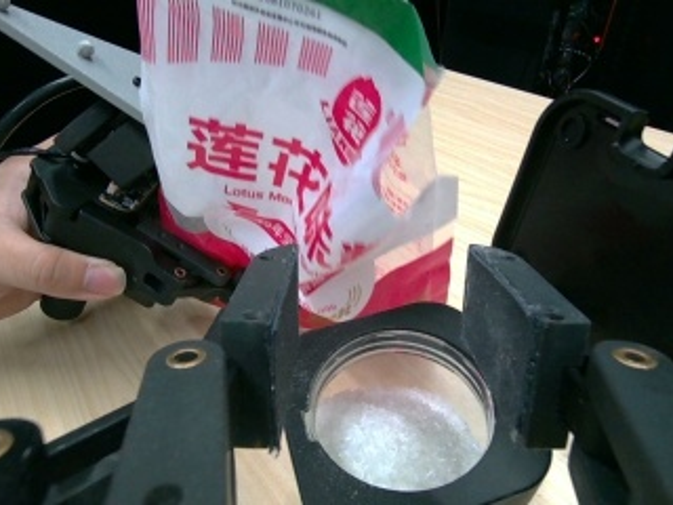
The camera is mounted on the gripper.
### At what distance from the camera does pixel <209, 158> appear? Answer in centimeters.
16.6

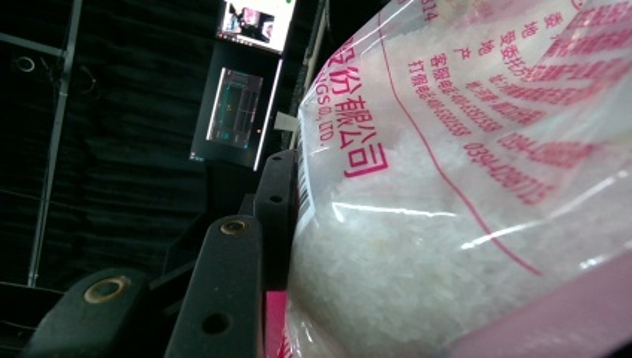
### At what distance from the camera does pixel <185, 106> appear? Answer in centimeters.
195.8

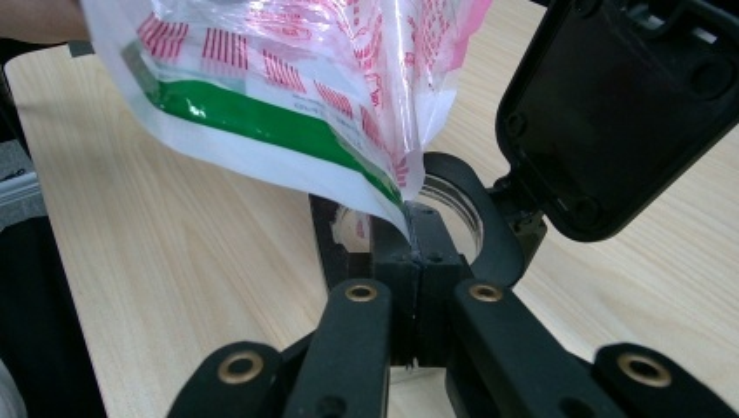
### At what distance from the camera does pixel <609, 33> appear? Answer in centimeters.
11.6

